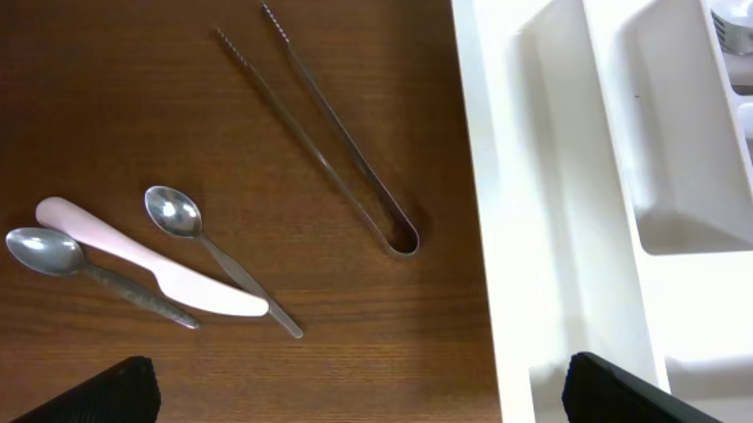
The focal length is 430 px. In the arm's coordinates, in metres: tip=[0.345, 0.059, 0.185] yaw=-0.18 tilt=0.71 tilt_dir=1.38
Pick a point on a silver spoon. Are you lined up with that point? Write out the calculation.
Silver spoon: at (172, 209)
Going straight down, the gripper lands at: (359, 350)
Error right in the image ≈ -0.124 m
Error up in the image ≈ 0.088 m
Image right, in the arm's axes = (cos(yaw), sin(yaw)) = (cos(-0.18), sin(-0.18)) = (0.984, -0.179)
Image up, in the arm's axes = (-sin(yaw), cos(yaw)) = (0.179, 0.984)
Move = error right * image right + error up * image up = -0.124 * (0.984, -0.179) + 0.088 * (0.179, 0.984) = (-0.106, 0.109) m
Goal = tip + move = (0.345, 0.059) + (-0.106, 0.109) = (0.239, 0.168) m
Distance to move = sqrt((-0.106)^2 + 0.109^2) = 0.152 m
Lined up (within 0.02 m)? 0.152 >= 0.02, so no
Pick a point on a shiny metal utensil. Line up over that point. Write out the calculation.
Shiny metal utensil: at (403, 249)
Going straight down, the gripper lands at: (359, 350)
Error right in the image ≈ 0.030 m
Error up in the image ≈ 0.068 m
Image right, in the arm's axes = (cos(yaw), sin(yaw)) = (cos(-0.18), sin(-0.18)) = (0.984, -0.179)
Image up, in the arm's axes = (-sin(yaw), cos(yaw)) = (0.179, 0.984)
Move = error right * image right + error up * image up = 0.030 * (0.984, -0.179) + 0.068 * (0.179, 0.984) = (0.042, 0.062) m
Goal = tip + move = (0.345, 0.059) + (0.042, 0.062) = (0.387, 0.121) m
Distance to move = sqrt(0.042^2 + 0.062^2) = 0.075 m
Lined up before the move (within 0.02 m)? 0.075 >= 0.02, so no
